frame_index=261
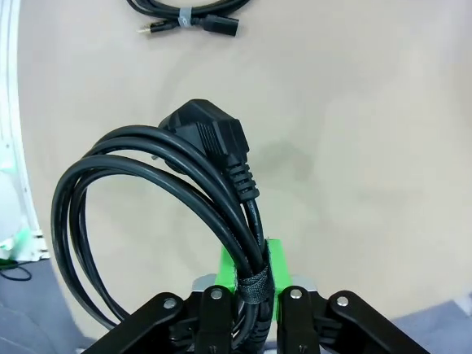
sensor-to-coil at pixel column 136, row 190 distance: 30 cm
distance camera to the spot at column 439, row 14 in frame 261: 24 cm
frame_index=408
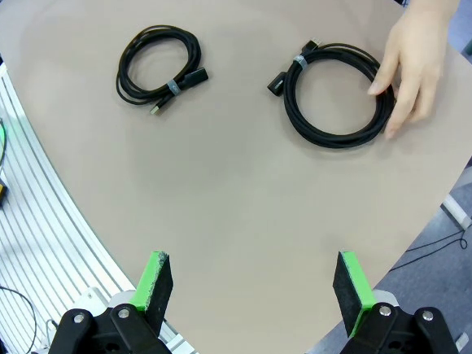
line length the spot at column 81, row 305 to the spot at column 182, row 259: 33 cm
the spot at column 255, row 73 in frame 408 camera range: 39 cm
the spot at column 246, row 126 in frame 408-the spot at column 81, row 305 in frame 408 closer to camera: the spot at column 246, row 126 in frame 408
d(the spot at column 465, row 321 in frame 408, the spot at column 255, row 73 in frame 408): 148 cm
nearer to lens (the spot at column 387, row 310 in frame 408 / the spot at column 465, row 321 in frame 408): the spot at column 387, row 310 in frame 408
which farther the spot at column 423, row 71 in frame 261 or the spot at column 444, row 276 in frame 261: the spot at column 444, row 276 in frame 261
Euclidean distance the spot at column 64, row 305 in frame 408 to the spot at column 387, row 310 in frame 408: 65 cm
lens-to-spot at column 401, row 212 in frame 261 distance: 29 cm
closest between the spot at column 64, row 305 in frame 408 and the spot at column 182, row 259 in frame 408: the spot at column 182, row 259 in frame 408
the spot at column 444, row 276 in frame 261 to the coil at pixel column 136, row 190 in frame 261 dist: 40 cm
